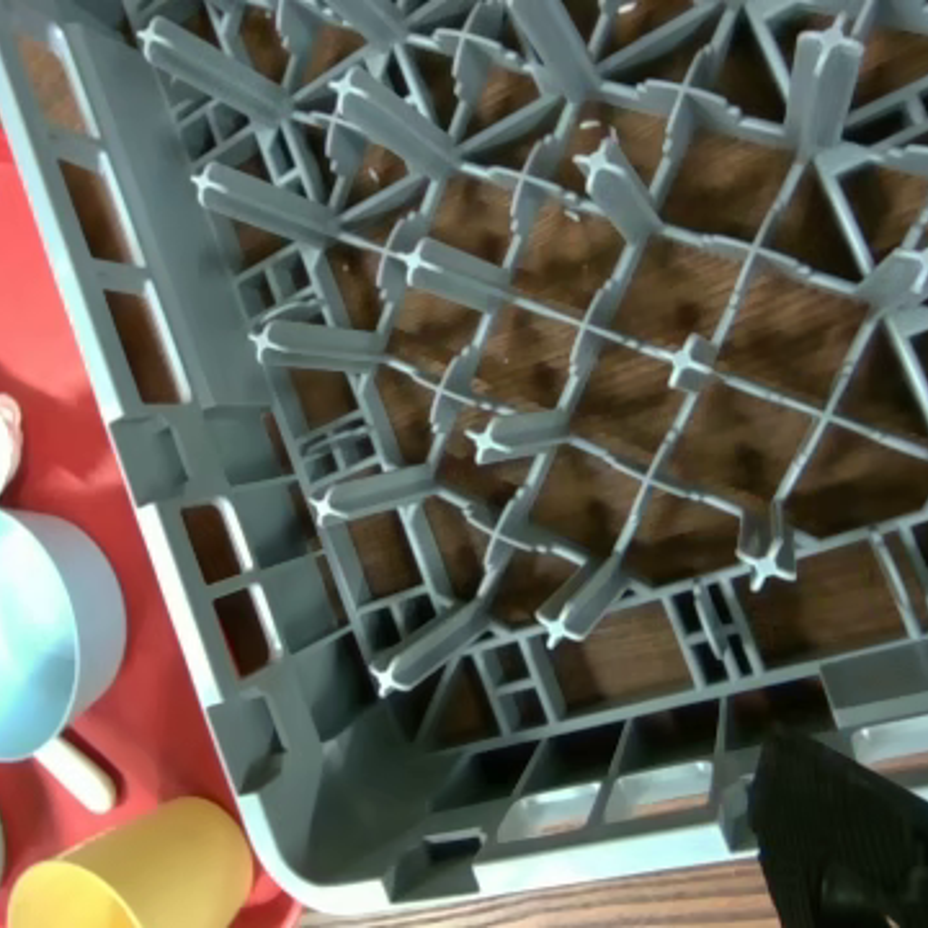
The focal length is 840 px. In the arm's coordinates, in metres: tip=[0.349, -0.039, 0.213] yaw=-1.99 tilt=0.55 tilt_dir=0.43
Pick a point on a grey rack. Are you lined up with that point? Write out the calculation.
Grey rack: at (619, 387)
Where the gripper would land: (620, 523)
Error right in the picture ≈ -0.001 m
Error up in the picture ≈ 0.047 m
Picture right, in the arm's axes = (cos(yaw), sin(yaw)) = (cos(-1.99), sin(-1.99)) = (-0.407, -0.913)
Picture up, in the arm's axes = (-sin(yaw), cos(yaw)) = (0.913, -0.407)
Move = error right × picture right + error up × picture up = -0.001 × (-0.407, -0.913) + 0.047 × (0.913, -0.407) = (0.043, -0.018) m
New position = tip + move = (0.349, -0.039) + (0.043, -0.018) = (0.392, -0.057) m
Length of the move = √(0.043² + (-0.018)²) = 0.047 m
Lined up (within 0.02 m)? 0.047 ≥ 0.02, so no
